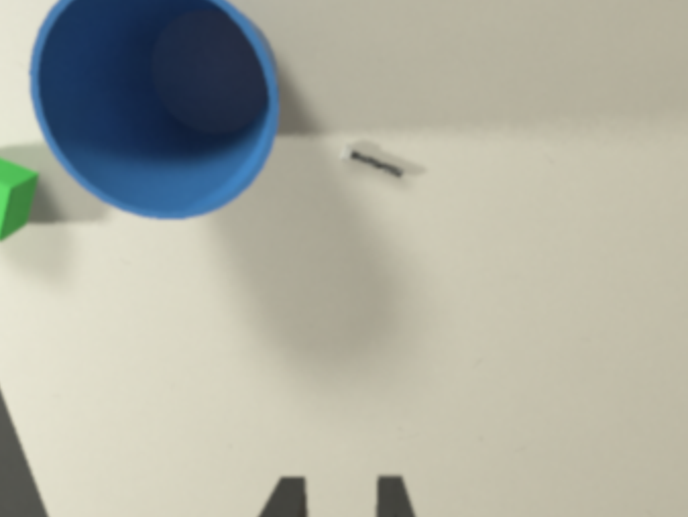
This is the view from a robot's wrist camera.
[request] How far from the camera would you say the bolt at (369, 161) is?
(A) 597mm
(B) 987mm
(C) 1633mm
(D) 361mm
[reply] (D) 361mm
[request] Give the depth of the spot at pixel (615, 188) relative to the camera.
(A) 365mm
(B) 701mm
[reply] (A) 365mm
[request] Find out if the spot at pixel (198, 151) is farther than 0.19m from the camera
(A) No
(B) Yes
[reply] (B) Yes
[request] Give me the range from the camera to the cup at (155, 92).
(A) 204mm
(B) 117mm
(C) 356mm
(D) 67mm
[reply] (C) 356mm
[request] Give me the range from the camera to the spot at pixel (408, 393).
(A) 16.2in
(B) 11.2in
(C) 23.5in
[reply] (A) 16.2in
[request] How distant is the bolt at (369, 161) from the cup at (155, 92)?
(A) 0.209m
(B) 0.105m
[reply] (B) 0.105m
